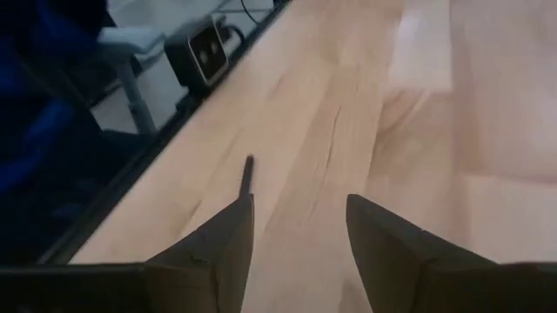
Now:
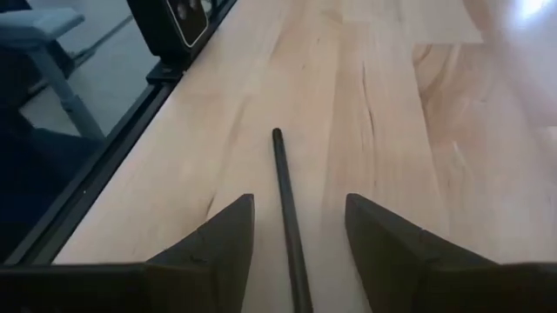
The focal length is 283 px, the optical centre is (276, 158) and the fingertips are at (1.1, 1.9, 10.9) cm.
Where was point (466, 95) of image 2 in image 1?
[414, 138]
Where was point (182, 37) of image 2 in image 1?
[202, 77]
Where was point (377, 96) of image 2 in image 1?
[342, 134]
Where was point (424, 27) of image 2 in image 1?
[406, 72]
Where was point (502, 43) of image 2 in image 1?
[467, 93]
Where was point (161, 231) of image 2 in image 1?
[158, 230]
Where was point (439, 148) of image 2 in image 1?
[373, 182]
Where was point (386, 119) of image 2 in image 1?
[342, 154]
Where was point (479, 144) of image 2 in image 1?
[407, 182]
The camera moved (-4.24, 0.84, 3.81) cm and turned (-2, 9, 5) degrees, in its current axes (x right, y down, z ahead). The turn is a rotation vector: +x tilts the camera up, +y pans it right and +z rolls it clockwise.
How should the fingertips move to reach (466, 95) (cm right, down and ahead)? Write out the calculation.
In image 1: (414, 138)
Lens distortion: small
With the camera's turn undone = (414, 138) rotated by (2, -9, -5) degrees = (360, 120)
Parallax in x = 360 − 466 = -106 px
Pixels from centre = 360 − 276 = 84 px
Depth = (focal length × move right − pixels from centre × move ahead) / parallax = (283 × (-4.24) − 84 × 3.81) / (-106) = (-1199.92 − 320.04) / (-106) = -1519.96 / (-106) = 14.3 cm
Right of the camera = (x − centre x) × depth / focal length = (466 − 276) × 14.3 / 283 = 9.6 cm
Down from the camera = (y − centre y) × depth / focal length = (95 − 158) × 14.3 / 283 = -3.2 cm
From the fingertips = (right, down, depth) − fingertips = (9.6, -3.2, 14.3) − (1.1, 1.9, 10.9) = (8.5, -5.1, 3.4) cm
Between the fingers? no
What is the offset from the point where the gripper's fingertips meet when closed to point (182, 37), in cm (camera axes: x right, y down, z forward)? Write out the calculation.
In image 1: (202, 77)
Lens distortion: small
With the camera's turn undone = (202, 77) rotated by (2, -9, -5) degrees = (143, 70)
Parallax in x = 143 − 182 = -39 px
Pixels from centre = 143 − 276 = -133 px
Depth = (focal length × move right − pixels from centre × move ahead) / parallax = (283 × (-4.24) − (-133) × 3.81) / (-39) = (-1199.92 − (-506.73)) / (-39) = -693.19 / (-39) = 17.8 cm
Right of the camera = (x − centre x) × depth / focal length = (182 − 276) × 17.8 / 283 = -5.9 cm
Down from the camera = (y − centre y) × depth / focal length = (37 − 158) × 17.8 / 283 = -7.6 cm
From the fingertips = (right, down, depth) − fingertips = (-5.9, -7.6, 17.8) − (1.1, 1.9, 10.9) = (-7.0, -9.5, 6.9) cm
Between the fingers? no
